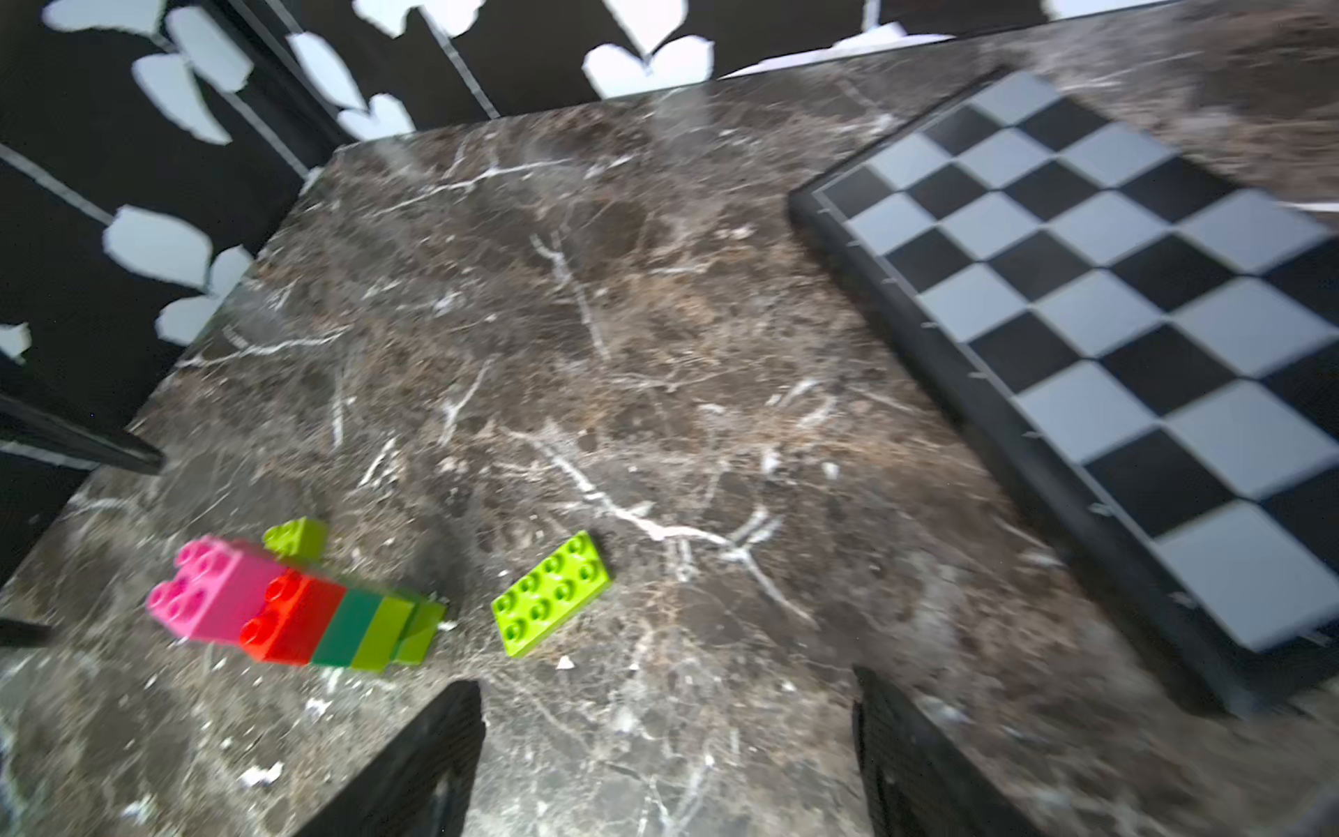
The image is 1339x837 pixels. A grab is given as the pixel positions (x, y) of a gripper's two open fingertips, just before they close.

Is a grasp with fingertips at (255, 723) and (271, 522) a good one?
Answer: Yes

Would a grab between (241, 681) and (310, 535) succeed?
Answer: Yes

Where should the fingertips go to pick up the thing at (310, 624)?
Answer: [[233, 669], [312, 538]]

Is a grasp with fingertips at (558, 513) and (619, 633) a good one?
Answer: Yes

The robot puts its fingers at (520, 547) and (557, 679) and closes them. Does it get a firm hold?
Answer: Yes

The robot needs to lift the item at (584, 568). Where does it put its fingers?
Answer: [[536, 552], [573, 640]]

